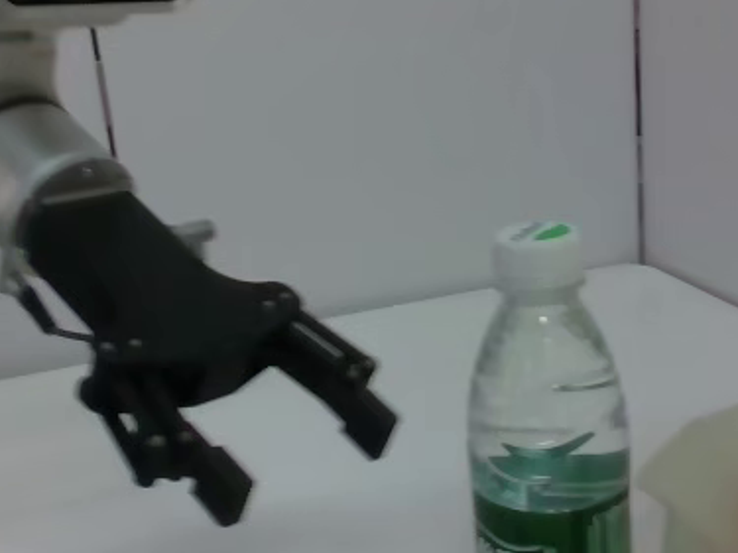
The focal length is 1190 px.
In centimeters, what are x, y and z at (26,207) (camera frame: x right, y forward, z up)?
(-12.6, 43.6, 2.5)

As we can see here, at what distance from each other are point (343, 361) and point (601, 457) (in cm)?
10.2

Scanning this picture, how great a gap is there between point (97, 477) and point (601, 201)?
0.466 meters

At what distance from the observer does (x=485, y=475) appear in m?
0.437

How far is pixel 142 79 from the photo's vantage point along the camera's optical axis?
32.58 inches

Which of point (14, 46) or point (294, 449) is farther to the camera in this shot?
point (294, 449)

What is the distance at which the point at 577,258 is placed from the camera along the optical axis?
415 millimetres

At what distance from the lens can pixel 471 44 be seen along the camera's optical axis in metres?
0.882

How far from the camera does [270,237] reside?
886 millimetres

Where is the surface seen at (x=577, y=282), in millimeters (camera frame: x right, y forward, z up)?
(73, 418, -2)

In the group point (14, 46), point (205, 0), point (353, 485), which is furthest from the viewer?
point (205, 0)

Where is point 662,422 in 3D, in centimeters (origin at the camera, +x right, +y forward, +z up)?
(16.6, 68.1, -8.3)

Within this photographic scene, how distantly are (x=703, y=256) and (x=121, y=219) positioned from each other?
55.4 cm

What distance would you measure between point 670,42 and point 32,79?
550 mm

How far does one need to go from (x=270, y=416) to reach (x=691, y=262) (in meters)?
0.356

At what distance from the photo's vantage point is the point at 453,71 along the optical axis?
885 mm

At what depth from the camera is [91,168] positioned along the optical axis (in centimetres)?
44.8

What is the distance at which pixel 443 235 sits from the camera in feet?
3.023

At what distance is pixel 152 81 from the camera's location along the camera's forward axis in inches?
32.66

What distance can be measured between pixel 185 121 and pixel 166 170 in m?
0.038

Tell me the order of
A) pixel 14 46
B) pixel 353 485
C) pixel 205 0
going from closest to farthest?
pixel 14 46 → pixel 353 485 → pixel 205 0

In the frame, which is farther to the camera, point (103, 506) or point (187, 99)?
point (187, 99)

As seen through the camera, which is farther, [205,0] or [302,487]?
[205,0]
